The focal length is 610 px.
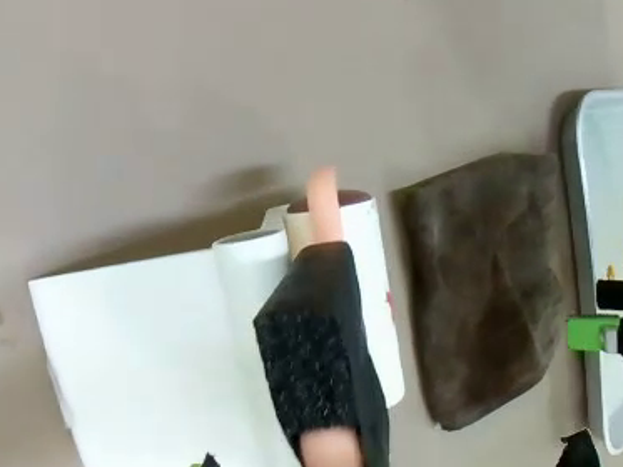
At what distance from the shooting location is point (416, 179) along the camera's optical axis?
382 mm

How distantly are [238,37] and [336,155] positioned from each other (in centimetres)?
8.7

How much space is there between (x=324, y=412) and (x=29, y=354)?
0.490ft

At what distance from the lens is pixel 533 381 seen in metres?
0.410

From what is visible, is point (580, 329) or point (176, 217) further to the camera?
point (580, 329)

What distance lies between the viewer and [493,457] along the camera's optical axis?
439 mm

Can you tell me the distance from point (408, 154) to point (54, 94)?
8.63 inches

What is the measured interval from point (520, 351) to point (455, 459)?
0.300 ft

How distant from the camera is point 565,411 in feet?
1.678

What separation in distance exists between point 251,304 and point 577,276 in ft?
1.344

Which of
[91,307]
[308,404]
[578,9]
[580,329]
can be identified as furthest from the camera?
[578,9]

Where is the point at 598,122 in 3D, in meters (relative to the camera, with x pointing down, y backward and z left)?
(-0.114, -0.553, -0.284)

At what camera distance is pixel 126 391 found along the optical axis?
9.10 inches

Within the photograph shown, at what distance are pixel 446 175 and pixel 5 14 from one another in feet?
0.915

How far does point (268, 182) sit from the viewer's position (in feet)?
1.018

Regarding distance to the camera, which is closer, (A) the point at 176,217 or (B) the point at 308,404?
(B) the point at 308,404

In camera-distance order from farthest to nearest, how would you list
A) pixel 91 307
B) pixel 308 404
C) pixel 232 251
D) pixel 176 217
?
pixel 176 217 > pixel 91 307 > pixel 232 251 > pixel 308 404

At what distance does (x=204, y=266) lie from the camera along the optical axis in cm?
21.8

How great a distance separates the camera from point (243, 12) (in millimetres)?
300

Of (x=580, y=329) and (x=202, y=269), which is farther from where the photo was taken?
(x=580, y=329)

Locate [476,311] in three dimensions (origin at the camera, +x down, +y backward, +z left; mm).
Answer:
(52, -400, -112)

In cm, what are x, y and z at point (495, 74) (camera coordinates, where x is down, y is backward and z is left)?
(-12.3, -43.9, -13.9)

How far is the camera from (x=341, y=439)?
0.147 meters
